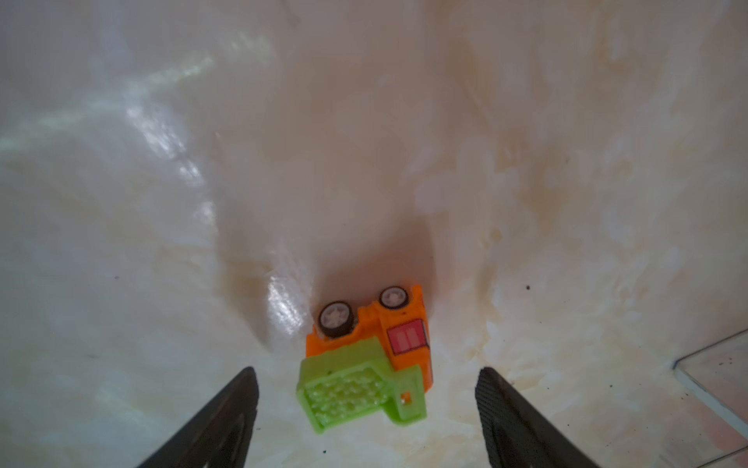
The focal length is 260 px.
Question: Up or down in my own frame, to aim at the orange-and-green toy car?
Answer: Up.

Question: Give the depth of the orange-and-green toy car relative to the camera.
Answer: 0.083 m.

